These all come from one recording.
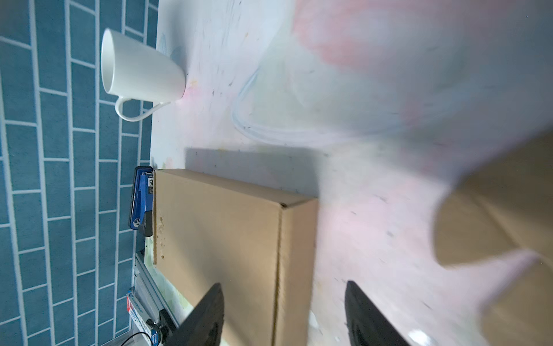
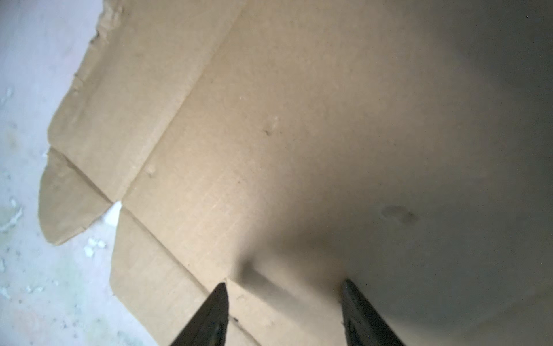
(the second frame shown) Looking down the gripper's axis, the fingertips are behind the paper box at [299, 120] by 2.7 cm.
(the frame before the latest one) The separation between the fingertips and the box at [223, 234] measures 12.6 cm.
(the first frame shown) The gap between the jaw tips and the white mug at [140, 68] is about 35.0 cm.
